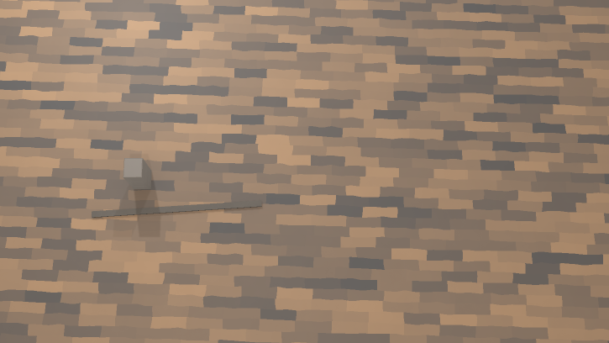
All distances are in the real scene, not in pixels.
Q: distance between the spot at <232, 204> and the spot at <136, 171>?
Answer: About 15.3 centimeters
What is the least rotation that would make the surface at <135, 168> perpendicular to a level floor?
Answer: About 90°
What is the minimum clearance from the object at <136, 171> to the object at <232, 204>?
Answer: About 3.0 centimeters
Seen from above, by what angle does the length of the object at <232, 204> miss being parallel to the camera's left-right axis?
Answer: About 5°
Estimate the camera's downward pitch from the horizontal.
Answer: About 74°
